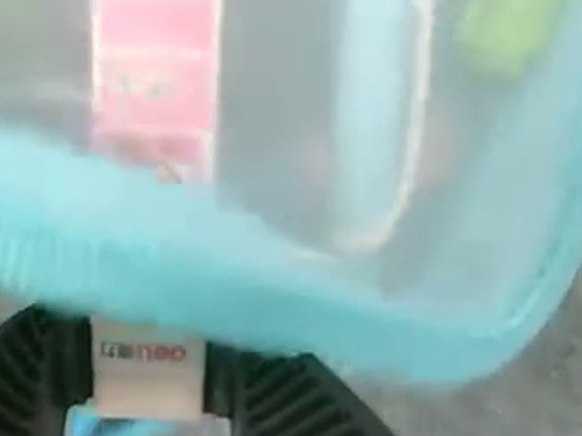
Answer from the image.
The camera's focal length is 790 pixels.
Tell me which of the spot at (479, 405) and the spot at (25, 370) sits nearer to the lens. -> The spot at (25, 370)
What's the camera depth reading for the small white tag at (146, 358)? Give it in metres. -> About 0.120 metres
Give me the depth of the spot at (404, 352). Give it in metres. -> About 0.129 metres
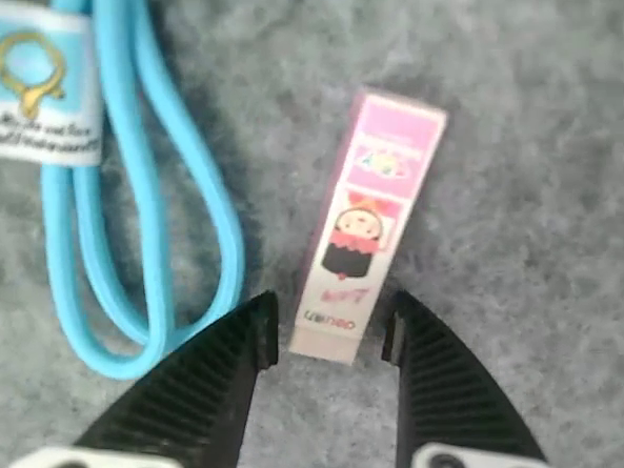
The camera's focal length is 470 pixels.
Tell me which of the small pink eraser at (371, 236) and the spot at (89, 465) sits nearer to the lens. -> The spot at (89, 465)
What's the camera depth reading for the spot at (53, 377)? Give it in metres. -> About 0.162 metres
Give me the depth of the spot at (443, 65). Give it in metres. -> About 0.122 metres
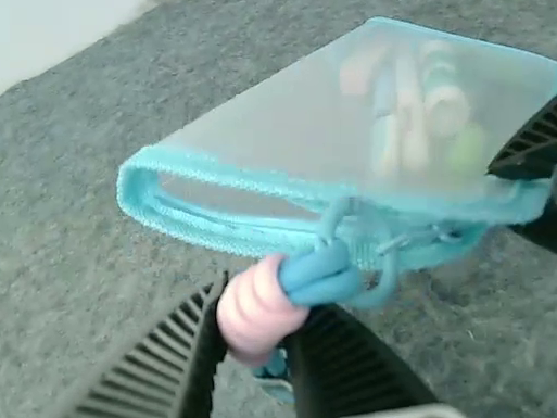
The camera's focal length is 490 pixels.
Tell me which of the pink bead at (254, 312) and the spot at (53, 388) sits nearer to the lens. -> The pink bead at (254, 312)
What's the camera depth reading for the spot at (225, 48)? Give it in metres. -> About 0.354 metres
Give me the depth of the spot at (299, 25). Give it in metres. -> About 0.334 metres
